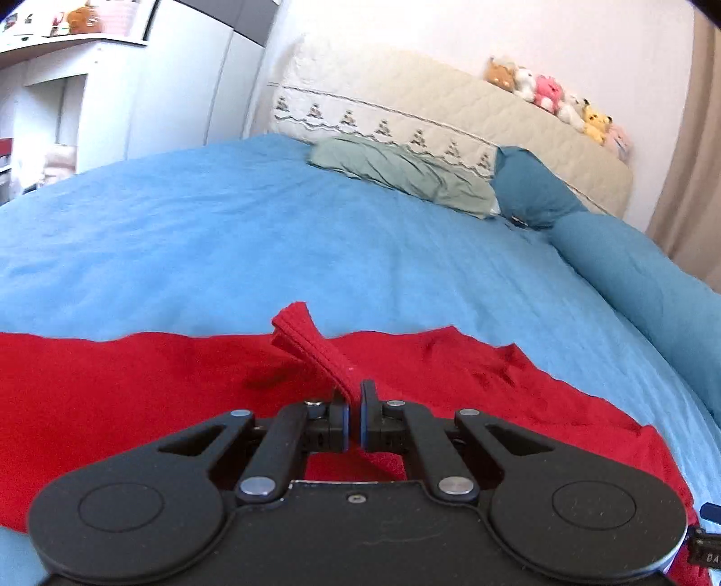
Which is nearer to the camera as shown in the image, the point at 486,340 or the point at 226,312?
the point at 226,312

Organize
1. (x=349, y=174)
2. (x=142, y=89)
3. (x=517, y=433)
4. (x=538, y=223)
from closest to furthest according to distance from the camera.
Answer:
(x=517, y=433) < (x=142, y=89) < (x=349, y=174) < (x=538, y=223)

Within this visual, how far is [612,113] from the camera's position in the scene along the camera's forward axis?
111.9 cm

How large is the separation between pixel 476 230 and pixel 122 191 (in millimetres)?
782

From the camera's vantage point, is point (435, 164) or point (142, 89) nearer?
point (142, 89)

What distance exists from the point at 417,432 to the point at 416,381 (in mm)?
157

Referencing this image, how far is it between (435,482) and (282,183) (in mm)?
656

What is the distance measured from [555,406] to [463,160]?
1276mm

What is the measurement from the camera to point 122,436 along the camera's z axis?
124mm

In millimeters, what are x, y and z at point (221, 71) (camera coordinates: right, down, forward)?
(-517, -916, 941)

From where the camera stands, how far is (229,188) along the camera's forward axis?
0.495 metres

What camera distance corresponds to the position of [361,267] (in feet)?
1.276

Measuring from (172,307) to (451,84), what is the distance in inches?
56.76

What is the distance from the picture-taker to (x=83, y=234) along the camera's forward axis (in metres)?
0.254

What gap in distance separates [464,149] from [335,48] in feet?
2.390

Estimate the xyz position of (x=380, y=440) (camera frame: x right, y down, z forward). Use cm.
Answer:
(0.7, 3.9, 9.8)

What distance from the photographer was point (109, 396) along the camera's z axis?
5.36 inches

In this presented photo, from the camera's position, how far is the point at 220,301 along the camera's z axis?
0.826ft

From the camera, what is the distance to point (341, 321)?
0.280 meters

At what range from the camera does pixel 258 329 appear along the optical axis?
23.6 centimetres

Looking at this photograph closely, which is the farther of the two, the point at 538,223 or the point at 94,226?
the point at 538,223

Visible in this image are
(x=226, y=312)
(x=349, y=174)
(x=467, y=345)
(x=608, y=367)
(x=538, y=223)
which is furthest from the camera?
(x=538, y=223)

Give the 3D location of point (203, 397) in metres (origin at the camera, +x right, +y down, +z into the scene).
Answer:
(-0.083, 0.045, 0.161)
